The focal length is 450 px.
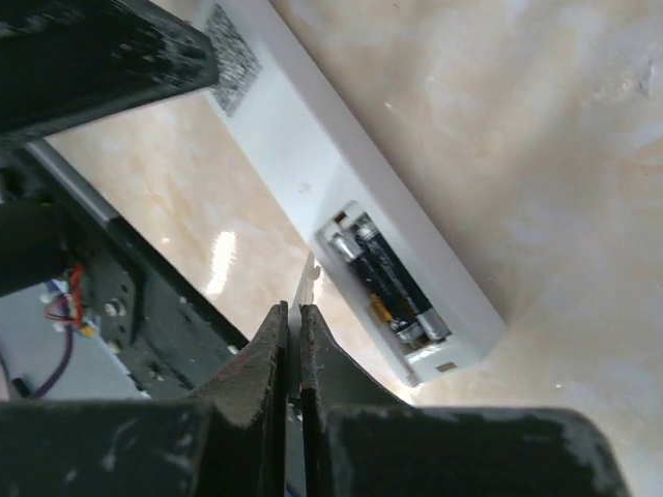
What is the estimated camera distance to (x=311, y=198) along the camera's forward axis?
0.148 metres

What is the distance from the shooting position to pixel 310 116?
0.139 m

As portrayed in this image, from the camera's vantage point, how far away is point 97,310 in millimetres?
321

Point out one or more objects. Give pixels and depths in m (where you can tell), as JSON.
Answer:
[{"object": "thin white battery cover", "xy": [309, 282]}, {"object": "remote", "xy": [305, 134], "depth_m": 0.142}]

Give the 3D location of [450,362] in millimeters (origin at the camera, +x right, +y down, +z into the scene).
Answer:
(36, 35, 140)

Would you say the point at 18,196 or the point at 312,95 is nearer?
the point at 312,95

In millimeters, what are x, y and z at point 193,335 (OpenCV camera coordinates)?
(-83, 53, 265)

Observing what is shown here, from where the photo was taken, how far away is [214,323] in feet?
0.816

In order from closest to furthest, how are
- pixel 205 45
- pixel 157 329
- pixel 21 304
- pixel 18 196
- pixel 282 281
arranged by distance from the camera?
pixel 205 45 < pixel 282 281 < pixel 157 329 < pixel 18 196 < pixel 21 304

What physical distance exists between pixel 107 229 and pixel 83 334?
0.143 meters

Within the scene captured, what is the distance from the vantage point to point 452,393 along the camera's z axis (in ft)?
0.548

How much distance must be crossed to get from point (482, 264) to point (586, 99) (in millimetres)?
54

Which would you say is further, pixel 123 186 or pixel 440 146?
pixel 123 186

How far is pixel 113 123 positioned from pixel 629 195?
24.6 centimetres

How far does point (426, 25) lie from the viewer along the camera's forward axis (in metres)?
0.130

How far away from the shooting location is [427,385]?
0.172 m

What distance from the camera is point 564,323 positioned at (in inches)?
5.28
